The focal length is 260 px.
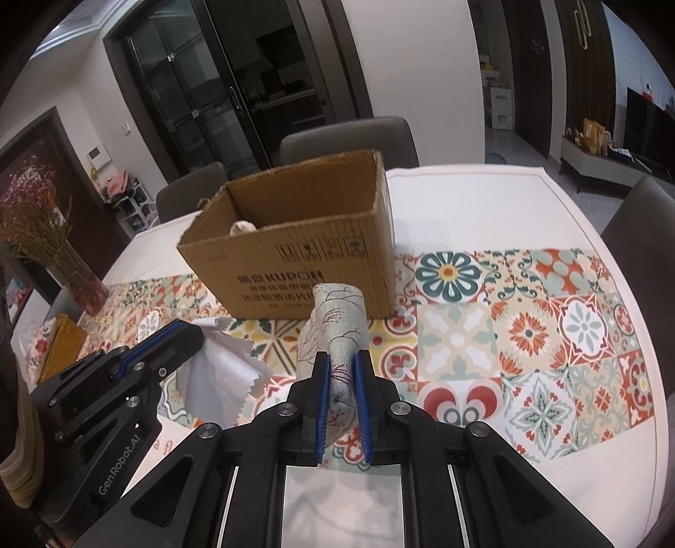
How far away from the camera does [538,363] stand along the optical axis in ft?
0.70

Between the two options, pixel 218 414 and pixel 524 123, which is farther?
pixel 524 123

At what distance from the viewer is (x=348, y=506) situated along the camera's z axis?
18.0 centimetres

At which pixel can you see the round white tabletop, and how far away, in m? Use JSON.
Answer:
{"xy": [485, 202], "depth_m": 0.406}

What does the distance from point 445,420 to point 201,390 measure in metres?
0.21

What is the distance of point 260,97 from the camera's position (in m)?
2.83

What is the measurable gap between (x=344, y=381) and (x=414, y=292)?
0.23 meters

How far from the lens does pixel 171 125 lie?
127.8 centimetres

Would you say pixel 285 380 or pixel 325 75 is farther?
pixel 325 75

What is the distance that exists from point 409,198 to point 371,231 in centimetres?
31.0

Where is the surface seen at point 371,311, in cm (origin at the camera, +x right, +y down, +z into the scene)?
(3.4, 2.4, 29.3)

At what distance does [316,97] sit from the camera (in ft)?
8.51

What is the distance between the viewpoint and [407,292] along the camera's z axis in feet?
1.06

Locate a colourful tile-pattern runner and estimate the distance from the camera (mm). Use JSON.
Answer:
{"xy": [527, 329], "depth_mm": 244}

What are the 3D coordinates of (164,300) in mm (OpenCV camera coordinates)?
(-376, 22, 459)

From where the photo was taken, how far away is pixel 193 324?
0.461 ft

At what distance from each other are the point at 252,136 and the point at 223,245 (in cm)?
150.5

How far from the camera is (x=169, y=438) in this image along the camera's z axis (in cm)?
25.7

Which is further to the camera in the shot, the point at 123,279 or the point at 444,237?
the point at 123,279
